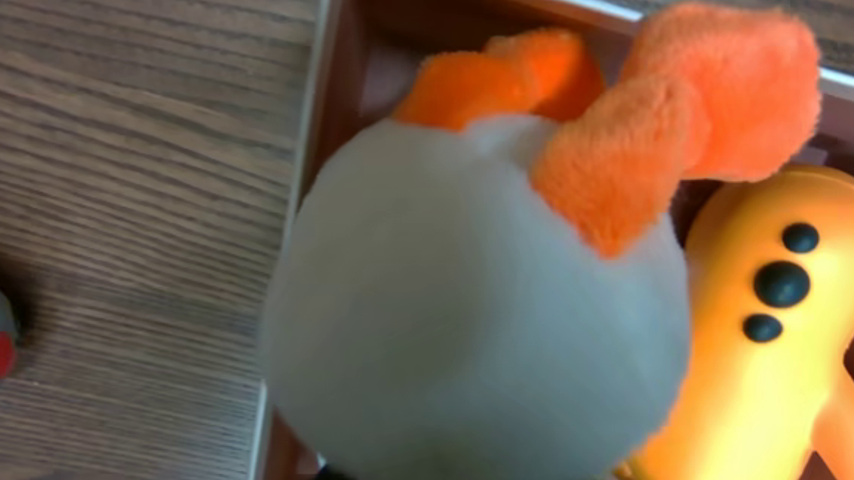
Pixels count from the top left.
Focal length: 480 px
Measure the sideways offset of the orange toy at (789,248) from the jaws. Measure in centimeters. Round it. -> 10 cm to the right
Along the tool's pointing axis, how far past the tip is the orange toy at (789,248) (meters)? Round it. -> about 0.06 m
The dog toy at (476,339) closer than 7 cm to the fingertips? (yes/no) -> yes
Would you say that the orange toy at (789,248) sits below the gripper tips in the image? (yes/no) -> no
